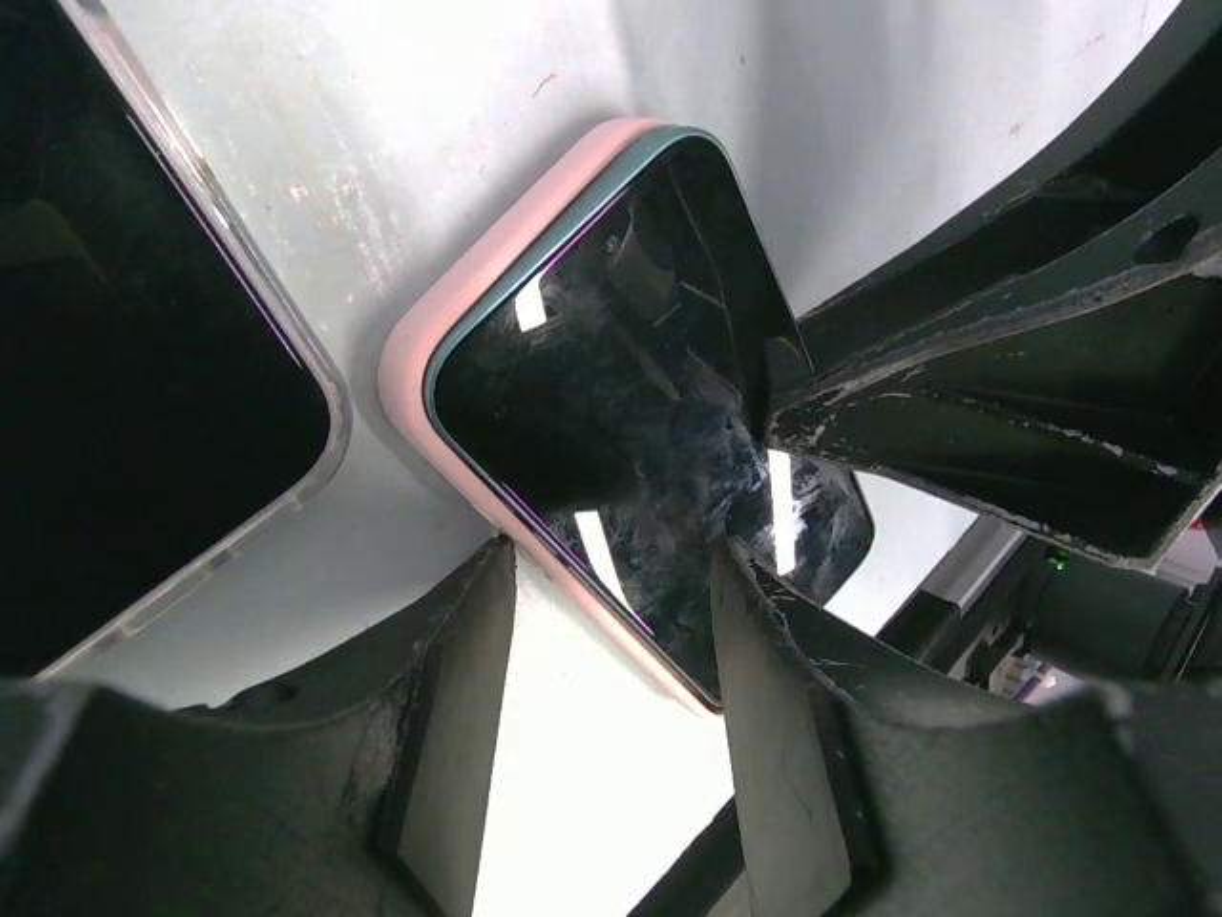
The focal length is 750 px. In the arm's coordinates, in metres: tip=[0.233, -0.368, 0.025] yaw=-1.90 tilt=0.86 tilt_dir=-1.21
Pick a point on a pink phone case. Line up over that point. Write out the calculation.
Pink phone case: at (449, 287)
Going straight down, the gripper lands at: (596, 546)
Gap right in the image: about -0.024 m
Gap up in the image: about 0.054 m
Image right, in the arm's axes = (cos(yaw), sin(yaw)) = (cos(-1.90), sin(-1.90)) = (-0.323, -0.946)
Image up, in the arm's axes = (-sin(yaw), cos(yaw)) = (0.946, -0.323)
Move = gap right * image right + gap up * image up = -0.024 * (-0.323, -0.946) + 0.054 * (0.946, -0.323) = (0.059, 0.005) m
Target = tip + move = (0.233, -0.368) + (0.059, 0.005) = (0.292, -0.363) m
Distance to move = sqrt(0.059^2 + 0.005^2) = 0.059 m
Lined up already (within 0.02 m)? 0.059 >= 0.02, so no
